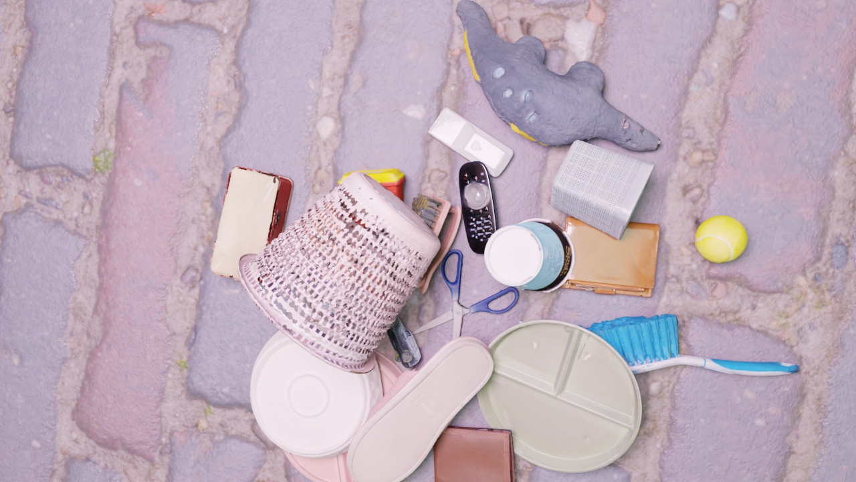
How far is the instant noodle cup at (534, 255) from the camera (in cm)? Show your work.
Edges: (484, 255), (573, 255)
Actual size across the line of sight ≈ 12.2 cm
Size in pixels = 573 - 484 = 89 px
Focal length ≈ 610 px
Depth = focal length × actual size / size in pixels = 610 × 12.2 / 89 = 83.6 cm
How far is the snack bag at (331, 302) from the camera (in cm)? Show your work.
Edges: (329, 269), (327, 329)
Actual size across the line of sight ≈ 9.1 cm
Size in pixels = √((329 - 327)² + (329 - 269)²) = 60 px
Depth = focal length × actual size / size in pixels = 610 × 9.1 / 60 = 92.5 cm
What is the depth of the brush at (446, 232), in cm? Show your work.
Edges: (419, 194), (426, 292)
Actual size across the line of sight ≈ 14.4 cm
Size in pixels = √((426 - 419)² + (292 - 194)²) = 98 px
Depth = focal length × actual size / size in pixels = 610 × 14.4 / 98 = 89.6 cm
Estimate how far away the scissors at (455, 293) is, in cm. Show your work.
Edges: (454, 249), (419, 333)
Actual size across the line of sight ≈ 13.5 cm
Size in pixels = √((454 - 419)² + (333 - 249)²) = 91 px
Depth = focal length × actual size / size in pixels = 610 × 13.5 / 91 = 90.5 cm
